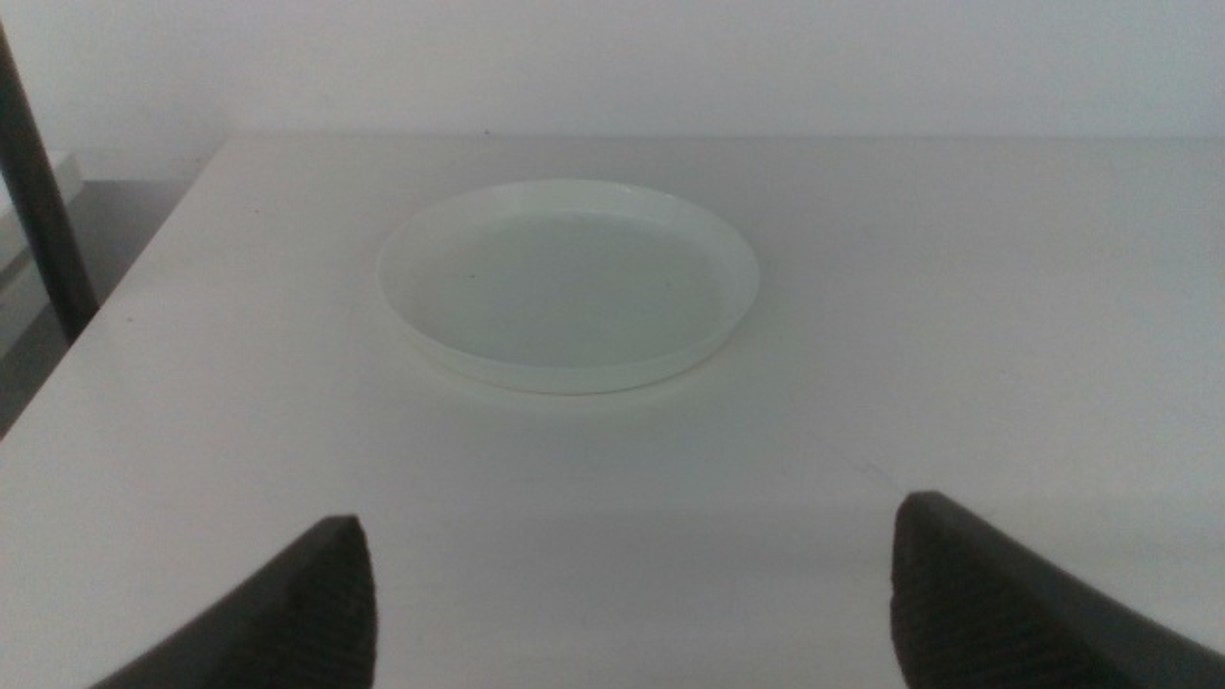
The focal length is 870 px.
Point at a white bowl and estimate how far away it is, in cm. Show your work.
Location: (567, 286)
Endpoints: (381, 287), (757, 287)
Size in pixels = 757 - 381 = 376 px
Real size ~ 18.0 cm
Distance = focal length * real size / size in pixels = 870 * 18.0 / 376 = 41.6 cm
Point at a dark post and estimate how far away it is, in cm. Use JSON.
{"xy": [23, 155], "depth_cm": 36.0}
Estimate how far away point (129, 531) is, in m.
0.299
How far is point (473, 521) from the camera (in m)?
0.308
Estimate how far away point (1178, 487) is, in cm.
33.0
